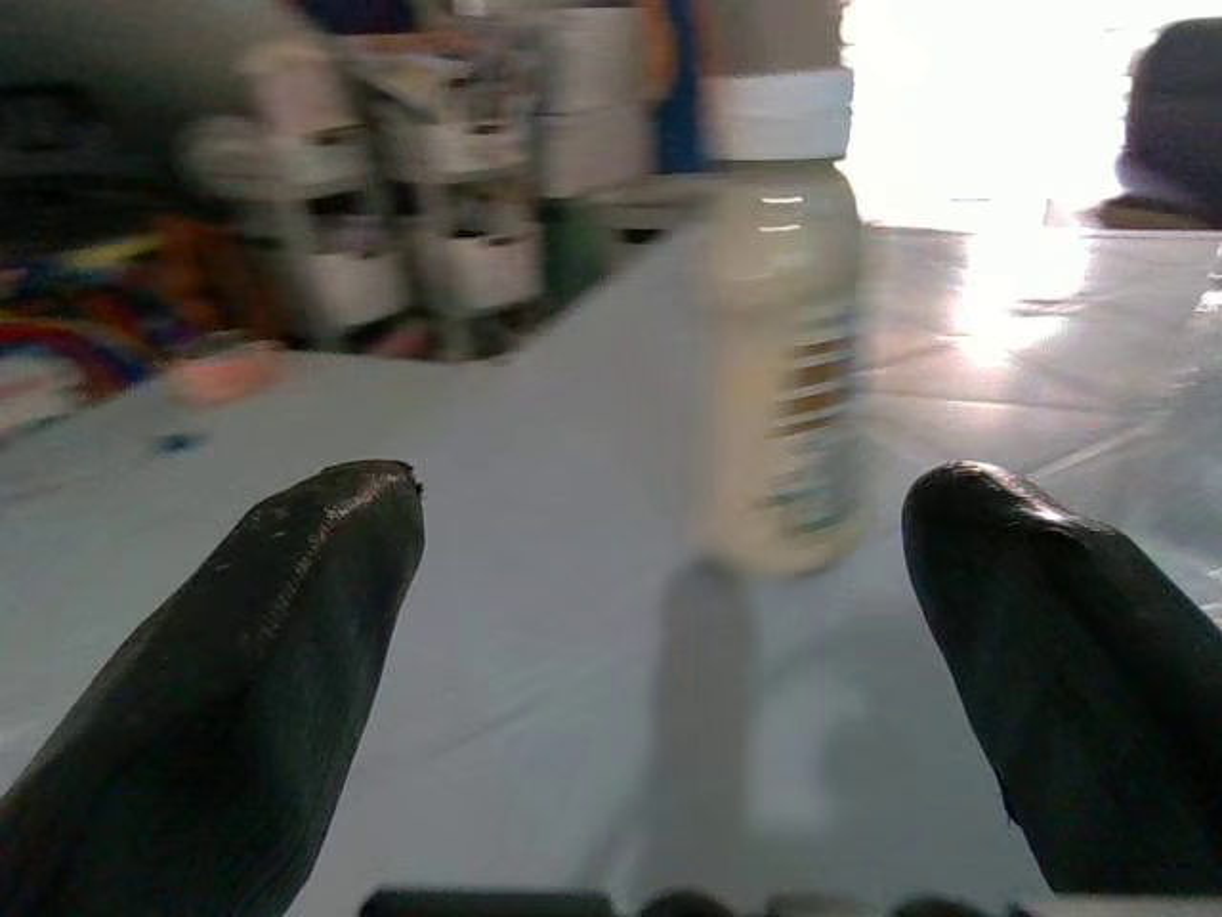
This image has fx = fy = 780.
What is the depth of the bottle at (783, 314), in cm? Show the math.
Real size ≈ 14.3 cm
Opposite edges: (783, 73), (783, 574)
Apparent size = 574 - 73 = 501 px
Distance from the camera = focal length * real size / apparent size = 780 * 14.3 / 501 = 22.3 cm
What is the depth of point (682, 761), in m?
0.208
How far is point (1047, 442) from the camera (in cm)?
35.2
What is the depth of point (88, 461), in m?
0.910
